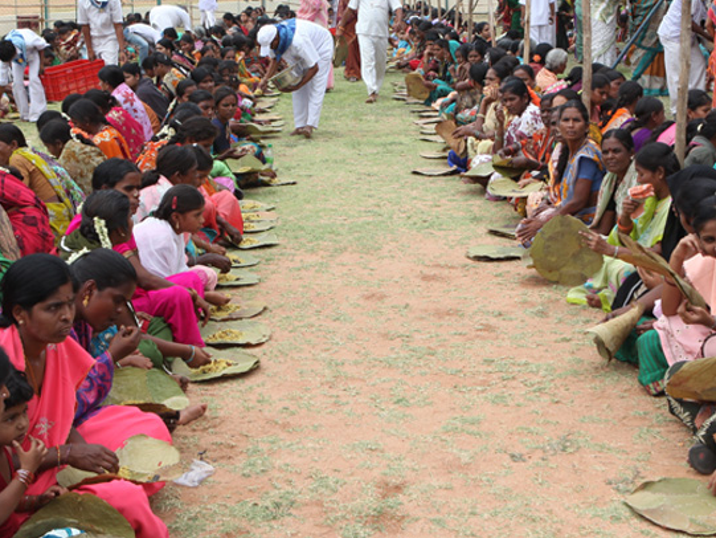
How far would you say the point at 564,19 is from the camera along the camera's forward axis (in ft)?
60.1

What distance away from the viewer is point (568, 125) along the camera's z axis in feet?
20.0

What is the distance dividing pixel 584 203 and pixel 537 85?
3.32 m

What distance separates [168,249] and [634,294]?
2.23 m

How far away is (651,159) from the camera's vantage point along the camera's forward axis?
509 cm

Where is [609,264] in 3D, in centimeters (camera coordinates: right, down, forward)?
(131, -3, 551)

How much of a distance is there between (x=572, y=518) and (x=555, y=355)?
60.6 inches

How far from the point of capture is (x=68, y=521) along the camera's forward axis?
9.95 ft

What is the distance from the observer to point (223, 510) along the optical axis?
3565 mm

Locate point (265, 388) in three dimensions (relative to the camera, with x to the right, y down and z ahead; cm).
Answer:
(-40, 52, 462)

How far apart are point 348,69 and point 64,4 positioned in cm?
1304

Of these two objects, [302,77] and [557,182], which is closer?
[557,182]

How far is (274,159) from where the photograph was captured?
10005 millimetres

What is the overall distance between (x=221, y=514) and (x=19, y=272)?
3.44 feet

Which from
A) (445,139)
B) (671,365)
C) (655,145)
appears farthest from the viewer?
(445,139)

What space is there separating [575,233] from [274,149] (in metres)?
5.30

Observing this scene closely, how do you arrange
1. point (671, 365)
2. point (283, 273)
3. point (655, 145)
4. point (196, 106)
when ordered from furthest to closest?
point (196, 106) → point (283, 273) → point (655, 145) → point (671, 365)

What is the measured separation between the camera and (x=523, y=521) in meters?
3.43

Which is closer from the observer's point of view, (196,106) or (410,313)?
(410,313)

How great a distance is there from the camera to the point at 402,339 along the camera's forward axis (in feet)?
16.9

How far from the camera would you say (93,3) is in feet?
40.5

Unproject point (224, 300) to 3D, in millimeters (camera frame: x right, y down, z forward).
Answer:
(-704, 163, 5550)
